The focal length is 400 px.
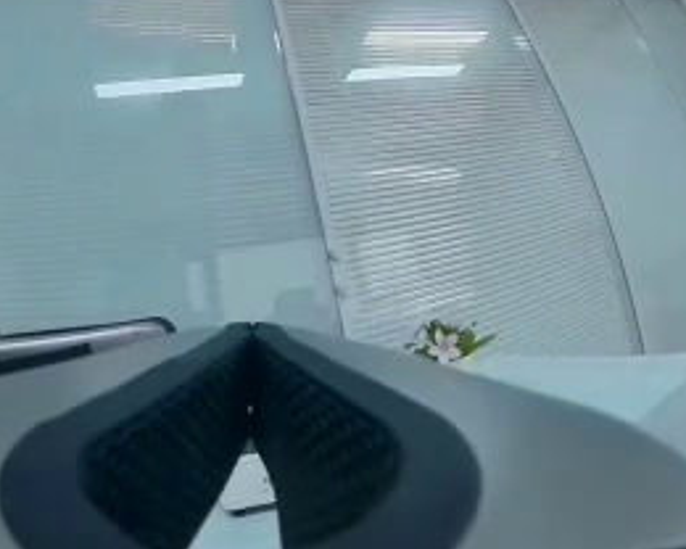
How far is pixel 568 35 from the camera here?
1.674 meters

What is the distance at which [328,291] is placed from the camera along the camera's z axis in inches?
43.61

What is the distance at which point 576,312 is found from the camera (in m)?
1.396

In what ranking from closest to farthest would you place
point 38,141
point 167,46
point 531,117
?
point 38,141, point 167,46, point 531,117

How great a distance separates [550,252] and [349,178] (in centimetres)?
76.2

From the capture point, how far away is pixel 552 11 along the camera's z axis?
1.676 meters

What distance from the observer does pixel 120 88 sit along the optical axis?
0.945m

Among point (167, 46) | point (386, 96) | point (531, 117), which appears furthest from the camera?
point (531, 117)

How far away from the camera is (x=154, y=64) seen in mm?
987

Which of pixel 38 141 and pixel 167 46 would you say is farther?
pixel 167 46

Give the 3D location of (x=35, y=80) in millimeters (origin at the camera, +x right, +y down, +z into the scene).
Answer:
(-910, -523, 852)

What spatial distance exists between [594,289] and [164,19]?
5.841 feet

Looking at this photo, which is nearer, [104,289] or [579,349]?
[104,289]

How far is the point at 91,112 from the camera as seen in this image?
0.913m

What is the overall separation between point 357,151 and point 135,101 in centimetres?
69.2

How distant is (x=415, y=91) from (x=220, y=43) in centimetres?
69.5

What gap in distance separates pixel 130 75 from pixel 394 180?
878 millimetres

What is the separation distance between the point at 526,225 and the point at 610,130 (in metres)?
0.779

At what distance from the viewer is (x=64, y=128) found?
2.900 feet

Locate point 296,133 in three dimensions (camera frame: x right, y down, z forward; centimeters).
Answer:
(-12.9, -41.1, 112.3)

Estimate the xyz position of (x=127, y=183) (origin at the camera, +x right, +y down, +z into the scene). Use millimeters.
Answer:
(-570, -218, 945)

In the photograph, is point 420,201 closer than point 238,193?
No

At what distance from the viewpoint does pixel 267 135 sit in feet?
3.580
